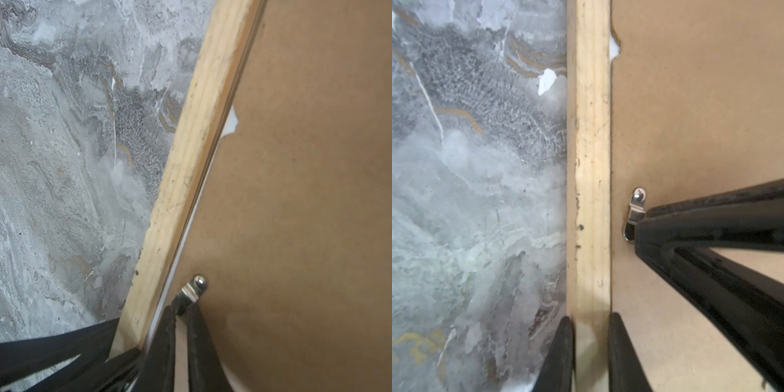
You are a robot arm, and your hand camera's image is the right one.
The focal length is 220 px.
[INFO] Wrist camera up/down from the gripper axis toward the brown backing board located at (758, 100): up
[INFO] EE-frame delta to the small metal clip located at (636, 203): right 2.4 cm; up 3.9 cm; forward 3.3 cm
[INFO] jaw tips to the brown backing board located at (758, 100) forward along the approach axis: 7.8 cm
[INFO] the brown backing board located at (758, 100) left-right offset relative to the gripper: right 10.1 cm
